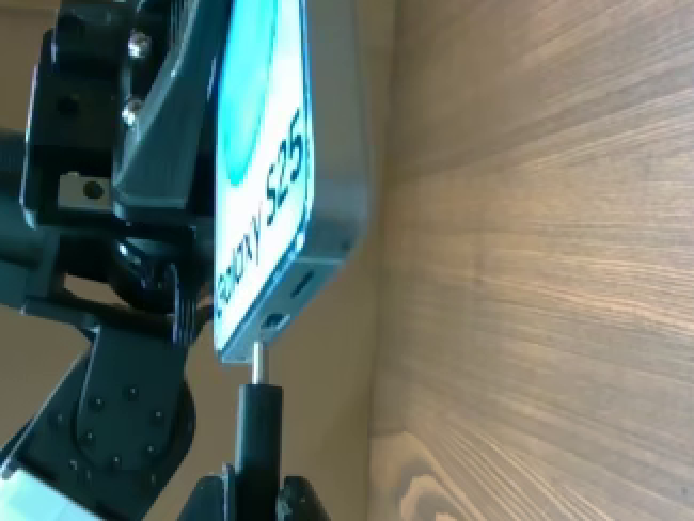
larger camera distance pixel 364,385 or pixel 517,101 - pixel 364,385
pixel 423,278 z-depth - 74.4 cm
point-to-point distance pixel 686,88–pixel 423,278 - 37.6 cm
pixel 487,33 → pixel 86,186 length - 50.1 cm
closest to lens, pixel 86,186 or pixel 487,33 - pixel 86,186
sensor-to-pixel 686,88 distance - 40.1 cm
